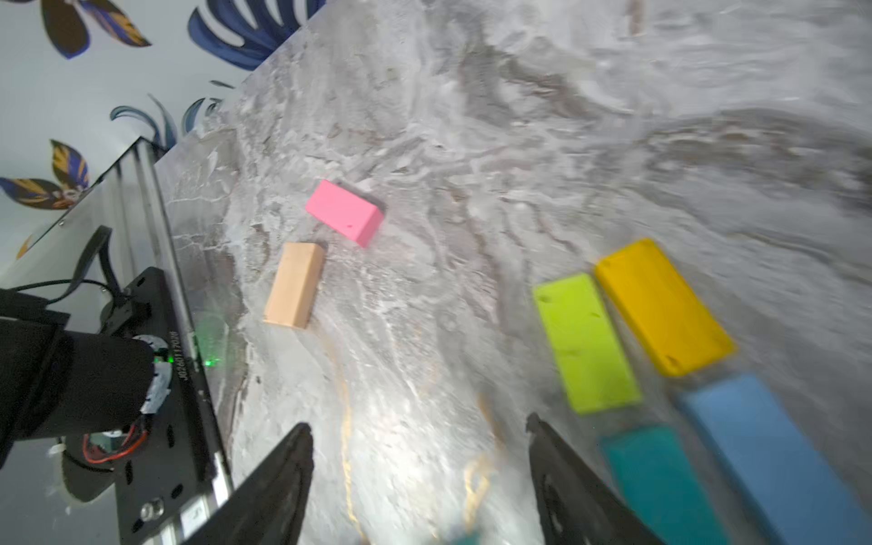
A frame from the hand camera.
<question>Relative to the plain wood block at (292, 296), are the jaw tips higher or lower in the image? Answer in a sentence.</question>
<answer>The jaw tips are lower in the image.</answer>
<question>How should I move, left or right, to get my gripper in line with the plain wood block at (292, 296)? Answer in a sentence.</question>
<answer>The lateral correction needed for the plain wood block at (292, 296) is to the left.</answer>
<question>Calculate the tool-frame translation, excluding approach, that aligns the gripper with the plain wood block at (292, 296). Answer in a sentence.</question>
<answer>The alignment correction needed for the plain wood block at (292, 296) in the gripper frame is 9.5 centimeters to the left and 2.8 centimeters down.</answer>
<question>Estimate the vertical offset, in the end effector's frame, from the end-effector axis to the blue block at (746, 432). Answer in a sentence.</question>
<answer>The gripper's vertical error to the blue block at (746, 432), expressed in its own frame, is 2.8 centimeters down.</answer>
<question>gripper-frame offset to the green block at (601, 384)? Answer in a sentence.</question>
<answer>Using the gripper's own axes, the move from the fingertips to the green block at (601, 384) is 8.6 centimeters to the right, 2.6 centimeters down and 4.6 centimeters forward.</answer>
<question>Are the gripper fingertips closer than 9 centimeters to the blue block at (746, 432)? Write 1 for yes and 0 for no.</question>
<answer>0</answer>
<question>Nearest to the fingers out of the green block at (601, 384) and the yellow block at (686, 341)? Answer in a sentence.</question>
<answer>Out of the green block at (601, 384) and the yellow block at (686, 341), the TCP is closer to the green block.</answer>
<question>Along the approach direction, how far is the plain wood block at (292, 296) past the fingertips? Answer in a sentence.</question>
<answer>Moving straight along its axis, the tool tip reaches the level of the plain wood block at (292, 296) after 12.4 centimeters.</answer>
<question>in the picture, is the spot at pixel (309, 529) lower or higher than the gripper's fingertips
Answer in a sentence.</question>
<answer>In the picture, the spot at pixel (309, 529) appears lower than the gripper's fingertips.</answer>
